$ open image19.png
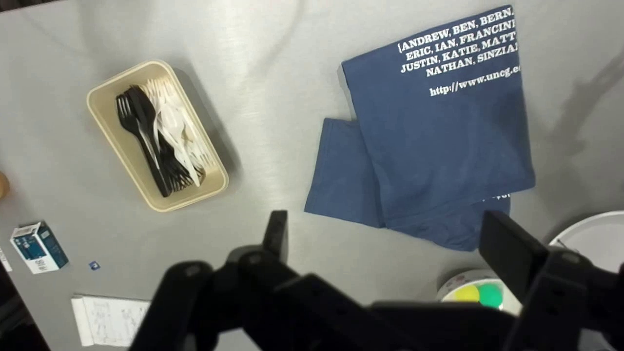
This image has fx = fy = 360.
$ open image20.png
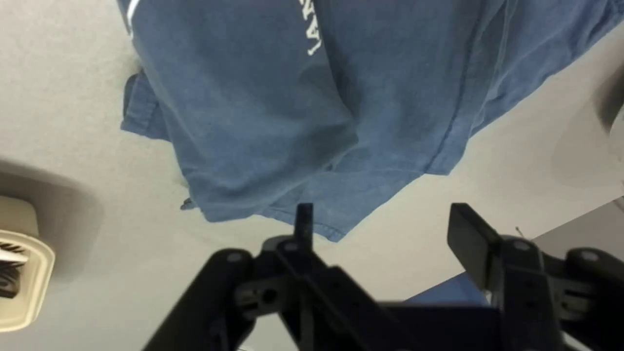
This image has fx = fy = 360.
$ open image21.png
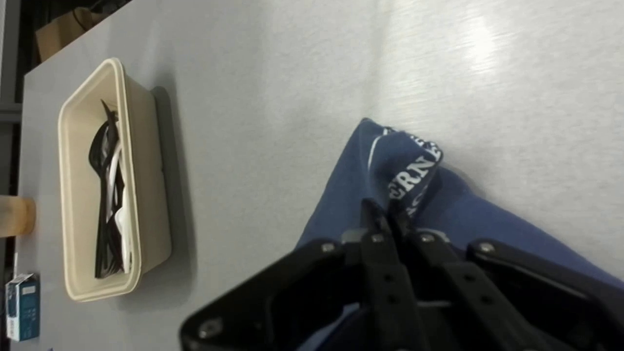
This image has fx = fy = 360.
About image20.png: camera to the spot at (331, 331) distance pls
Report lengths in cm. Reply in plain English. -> Seen from the camera, the spot at (331, 331) lies at a depth of 8.6cm.
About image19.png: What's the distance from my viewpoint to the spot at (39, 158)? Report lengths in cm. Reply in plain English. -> The spot at (39, 158) sits 63.9cm from the camera.
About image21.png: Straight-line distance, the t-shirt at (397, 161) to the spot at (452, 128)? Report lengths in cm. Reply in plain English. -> Going straight from the t-shirt at (397, 161) to the spot at (452, 128) covers 4.5cm.
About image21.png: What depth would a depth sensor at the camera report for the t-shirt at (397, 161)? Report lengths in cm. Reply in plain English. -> Relative to the camera, the t-shirt at (397, 161) sits at a depth of 17.0cm.
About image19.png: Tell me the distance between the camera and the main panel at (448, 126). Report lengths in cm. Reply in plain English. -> The range from the camera to the main panel at (448, 126) is 54.7cm.
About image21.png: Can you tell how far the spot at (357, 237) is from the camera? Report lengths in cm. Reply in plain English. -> Seen from the camera, the spot at (357, 237) lies at a depth of 13.8cm.
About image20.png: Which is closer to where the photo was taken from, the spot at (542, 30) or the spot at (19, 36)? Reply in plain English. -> For the spot at (542, 30) versus the spot at (19, 36), closer to the camera is the spot at (19, 36).
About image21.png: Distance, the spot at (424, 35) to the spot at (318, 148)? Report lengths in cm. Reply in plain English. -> Taking depth into account, the spot at (424, 35) and the spot at (318, 148) are 9.5cm apart.
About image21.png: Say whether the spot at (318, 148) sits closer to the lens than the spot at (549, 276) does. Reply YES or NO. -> NO
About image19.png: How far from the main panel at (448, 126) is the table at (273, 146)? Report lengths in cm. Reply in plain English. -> As the crow flies, the table at (273, 146) to the main panel at (448, 126) is 27.8cm.
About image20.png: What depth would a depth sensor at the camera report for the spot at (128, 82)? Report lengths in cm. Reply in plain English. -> The distance from the camera to the spot at (128, 82) comes out to 20.4cm.
